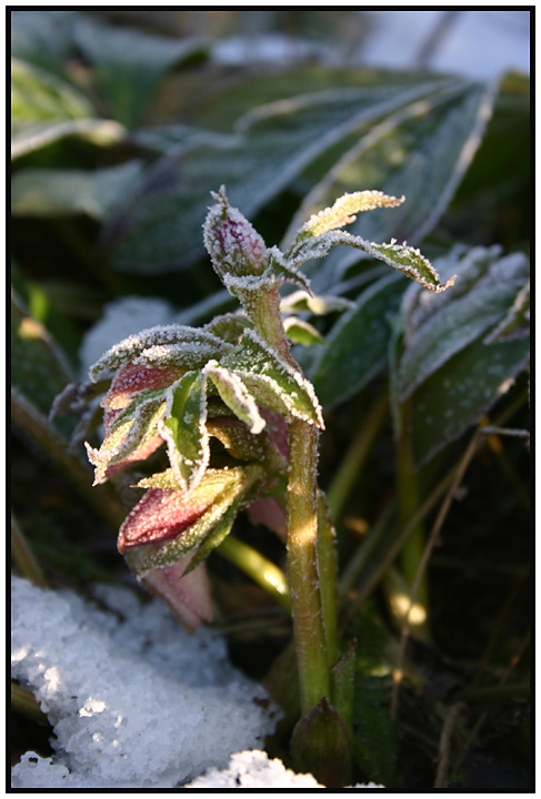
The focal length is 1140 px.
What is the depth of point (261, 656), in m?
0.311
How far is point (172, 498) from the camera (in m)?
0.247
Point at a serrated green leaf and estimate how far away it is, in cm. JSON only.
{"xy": [240, 170], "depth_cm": 39.8}
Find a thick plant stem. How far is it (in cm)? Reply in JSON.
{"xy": [306, 566], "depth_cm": 24.9}
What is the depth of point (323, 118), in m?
0.416
